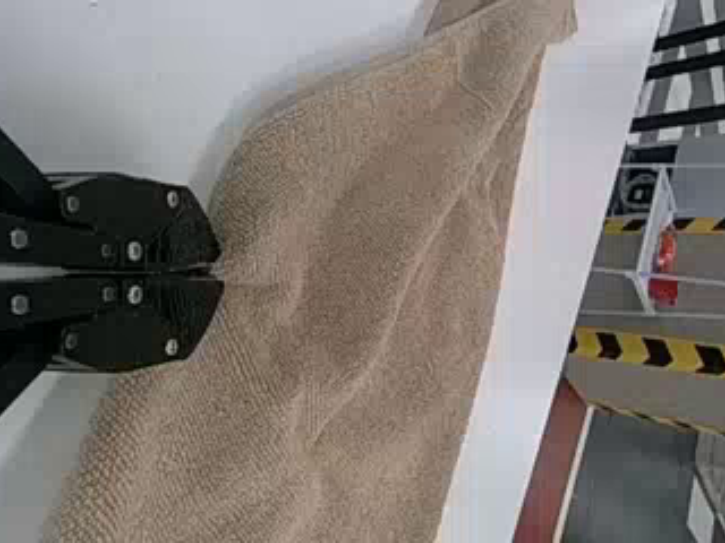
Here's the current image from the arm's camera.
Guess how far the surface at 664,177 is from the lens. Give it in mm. 1998
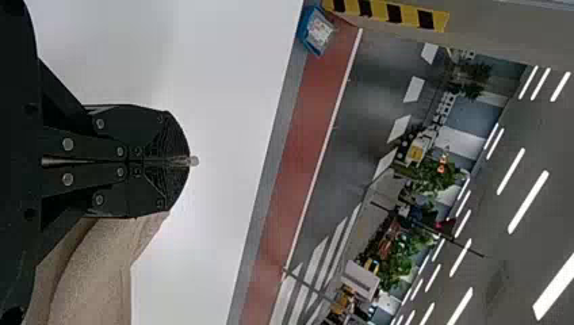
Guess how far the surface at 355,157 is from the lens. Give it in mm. 4629
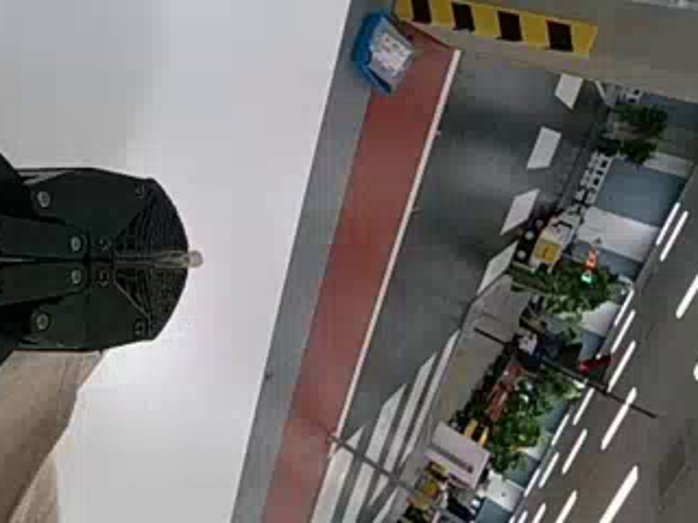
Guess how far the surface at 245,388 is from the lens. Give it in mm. 556
